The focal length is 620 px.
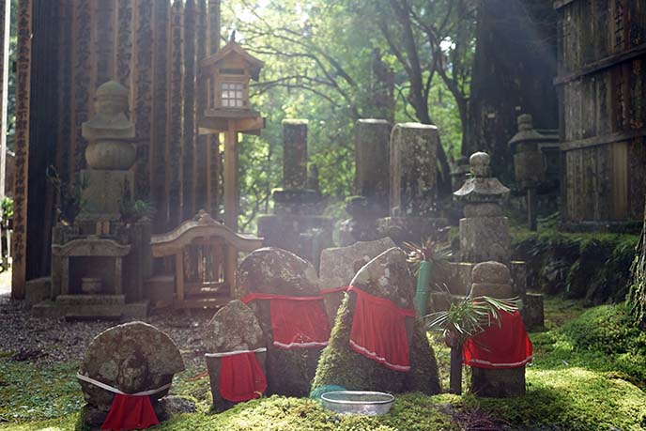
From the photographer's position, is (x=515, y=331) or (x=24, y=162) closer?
(x=515, y=331)

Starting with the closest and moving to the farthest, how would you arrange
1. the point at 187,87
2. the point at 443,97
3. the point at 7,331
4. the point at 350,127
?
the point at 7,331 < the point at 187,87 < the point at 350,127 < the point at 443,97

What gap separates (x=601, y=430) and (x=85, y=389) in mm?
3237

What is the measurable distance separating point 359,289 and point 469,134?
1241cm

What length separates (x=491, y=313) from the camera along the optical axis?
169 inches

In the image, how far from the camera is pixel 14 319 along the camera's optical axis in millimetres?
8805

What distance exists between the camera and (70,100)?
1130 centimetres

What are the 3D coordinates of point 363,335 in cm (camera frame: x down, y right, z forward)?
(81, 27, 414)

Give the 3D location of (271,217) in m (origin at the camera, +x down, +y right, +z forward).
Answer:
(0.04, -1.20, 14.46)

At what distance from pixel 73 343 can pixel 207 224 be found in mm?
2609

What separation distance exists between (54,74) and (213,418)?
9.39 metres

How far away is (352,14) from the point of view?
1770 cm

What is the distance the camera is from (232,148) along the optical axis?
10.6 m

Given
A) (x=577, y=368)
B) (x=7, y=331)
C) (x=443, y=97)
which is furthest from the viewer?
(x=443, y=97)

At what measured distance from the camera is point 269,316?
14.9ft

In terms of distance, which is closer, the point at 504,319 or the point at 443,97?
the point at 504,319

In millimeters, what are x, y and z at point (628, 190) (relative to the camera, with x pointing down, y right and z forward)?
(-365, 4405, 8883)

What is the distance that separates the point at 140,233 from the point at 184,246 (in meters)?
0.88

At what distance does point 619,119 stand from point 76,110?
9.16 meters

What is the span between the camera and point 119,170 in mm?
9820

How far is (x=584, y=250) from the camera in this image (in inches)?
355

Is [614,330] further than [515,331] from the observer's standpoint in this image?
Yes

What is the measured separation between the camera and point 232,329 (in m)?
4.23
